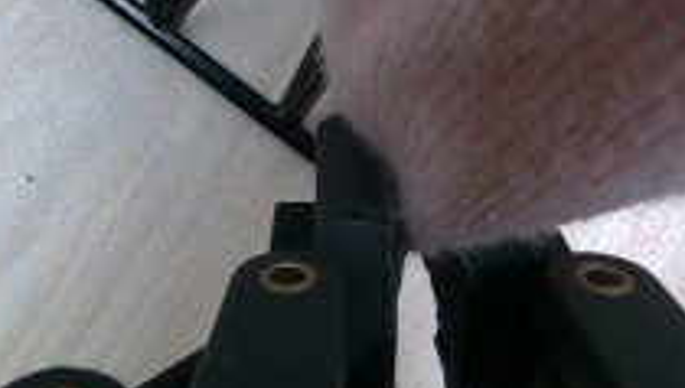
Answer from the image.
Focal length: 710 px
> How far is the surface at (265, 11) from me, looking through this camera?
14.0 centimeters
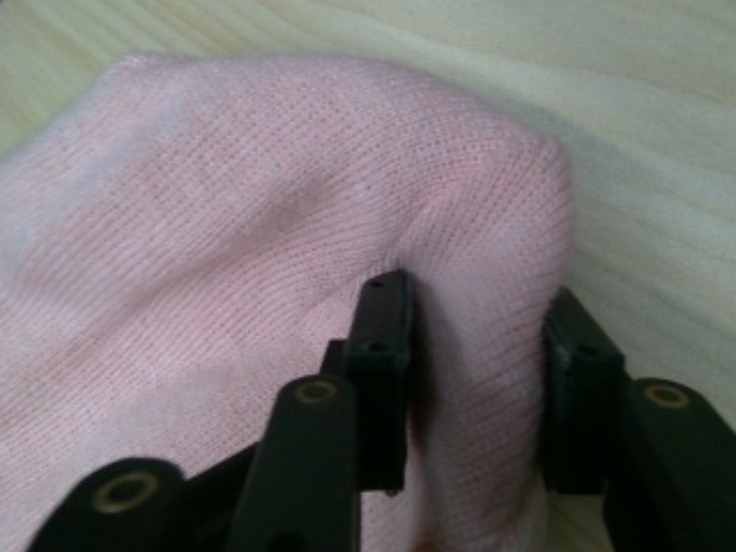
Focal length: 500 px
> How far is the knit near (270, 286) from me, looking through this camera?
9.8 centimeters
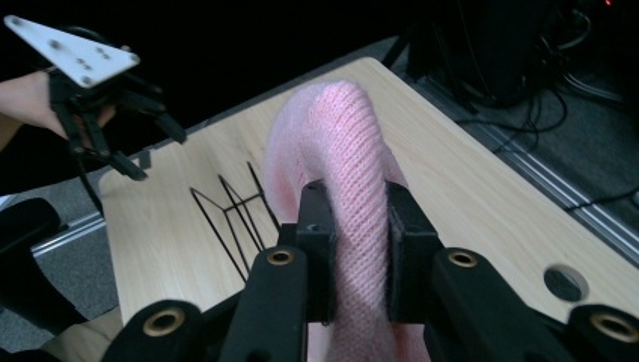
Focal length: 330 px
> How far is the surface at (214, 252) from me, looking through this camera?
47.9 centimeters
